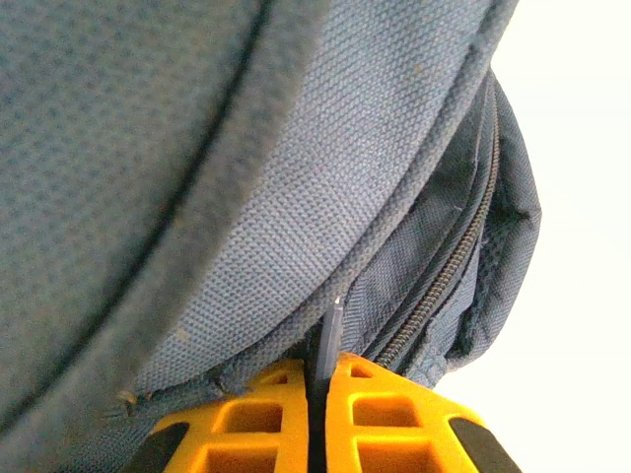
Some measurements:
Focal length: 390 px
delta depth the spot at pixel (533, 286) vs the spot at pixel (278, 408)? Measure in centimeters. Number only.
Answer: 14.1
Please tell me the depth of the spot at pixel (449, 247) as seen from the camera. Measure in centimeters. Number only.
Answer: 11.3
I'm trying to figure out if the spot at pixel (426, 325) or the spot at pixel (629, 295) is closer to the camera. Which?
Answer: spot at pixel (426, 325)
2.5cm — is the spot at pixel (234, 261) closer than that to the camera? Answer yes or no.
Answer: no
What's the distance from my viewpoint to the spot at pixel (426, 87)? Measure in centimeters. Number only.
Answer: 6.2
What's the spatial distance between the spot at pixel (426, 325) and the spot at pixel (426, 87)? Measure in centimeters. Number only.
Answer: 7.8
